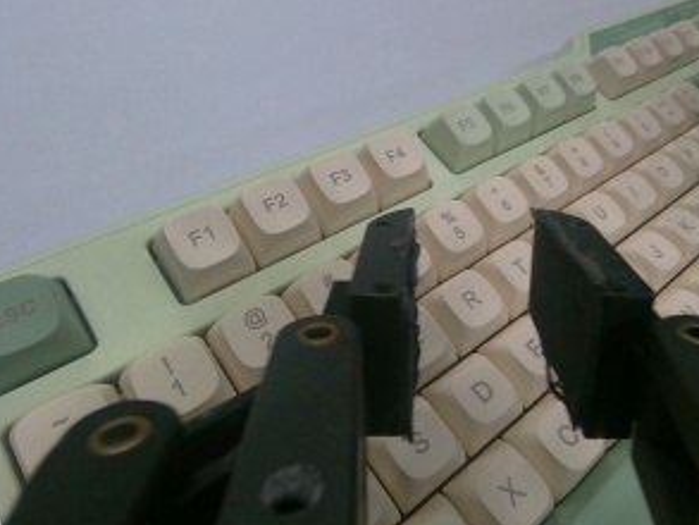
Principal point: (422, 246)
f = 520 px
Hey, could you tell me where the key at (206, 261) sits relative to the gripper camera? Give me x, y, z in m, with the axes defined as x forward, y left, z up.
0.115, 0.048, -0.003

